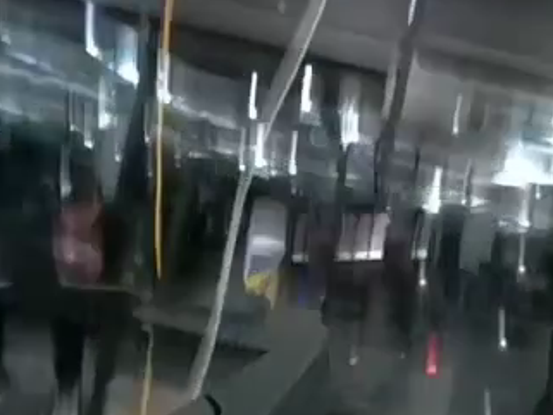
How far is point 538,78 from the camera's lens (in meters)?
1.979

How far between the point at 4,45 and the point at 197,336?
63.31 inches

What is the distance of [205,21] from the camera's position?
7.364ft

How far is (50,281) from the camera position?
2030 mm

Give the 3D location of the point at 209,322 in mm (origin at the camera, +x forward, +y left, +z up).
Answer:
(1288, 146, -261)

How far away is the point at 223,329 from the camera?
4.225 ft

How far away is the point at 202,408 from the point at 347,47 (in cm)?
212.6

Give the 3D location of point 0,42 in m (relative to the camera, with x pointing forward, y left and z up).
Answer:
(2.357, 1.000, 0.606)

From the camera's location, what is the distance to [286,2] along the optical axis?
217.2 cm

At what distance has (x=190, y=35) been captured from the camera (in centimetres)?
226.1

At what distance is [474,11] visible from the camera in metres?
2.015

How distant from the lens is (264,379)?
0.265ft

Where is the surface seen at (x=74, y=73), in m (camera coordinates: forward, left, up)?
(2.346, 0.743, 0.502)

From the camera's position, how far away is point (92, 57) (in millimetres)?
2335
